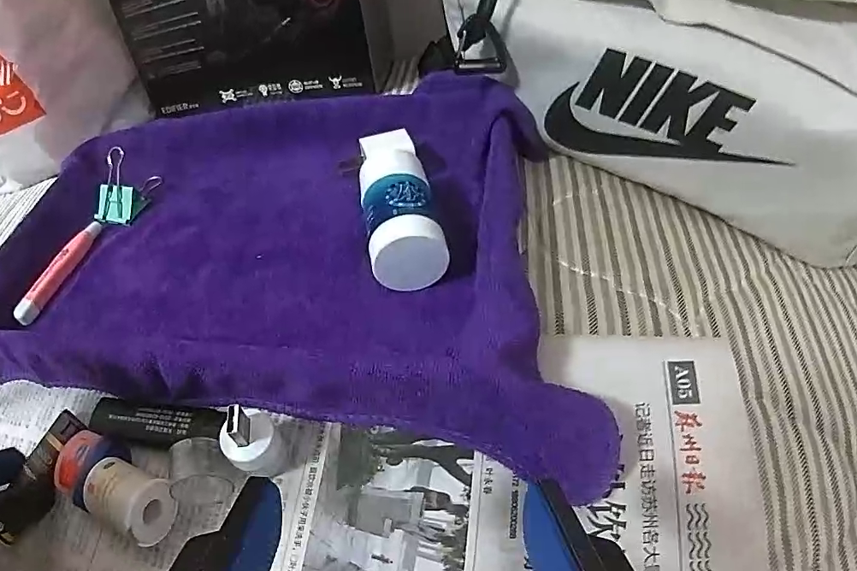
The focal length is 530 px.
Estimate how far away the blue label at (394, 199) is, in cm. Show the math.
Physical span ≈ 3.4 cm
Opposite edges: (363, 210), (430, 189)
Apparent span = √((430 − 363)² + (210 − 189)²) = 70 px
Depth = focal length × physical span ÷ apparent span = 530 × 3.4 ÷ 70 = 25.7 cm
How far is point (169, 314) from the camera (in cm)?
26.5
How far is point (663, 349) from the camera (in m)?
0.211
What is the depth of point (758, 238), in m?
0.253
